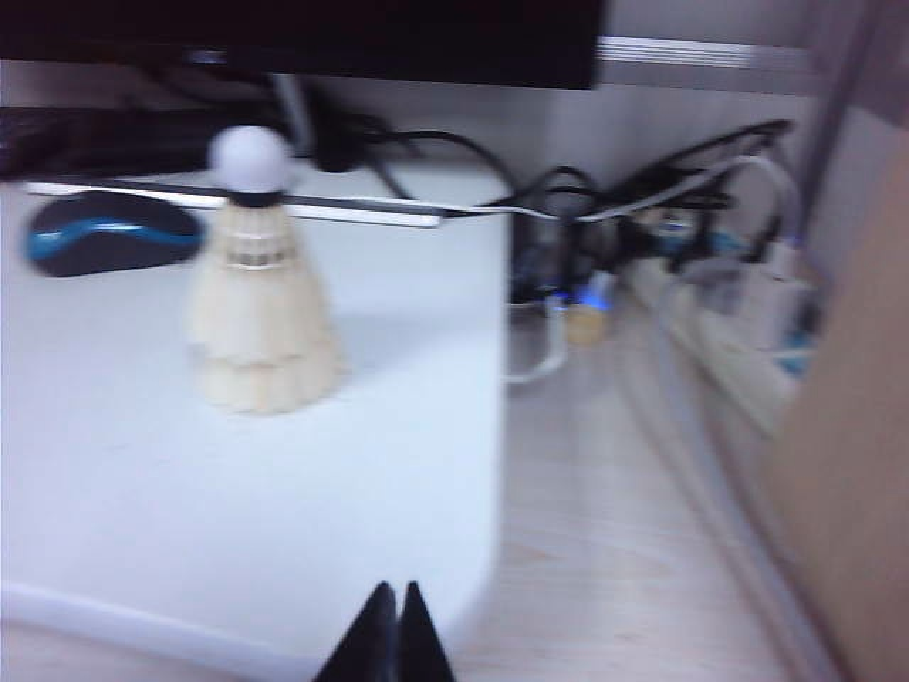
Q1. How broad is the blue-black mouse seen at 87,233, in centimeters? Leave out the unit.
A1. 4.4

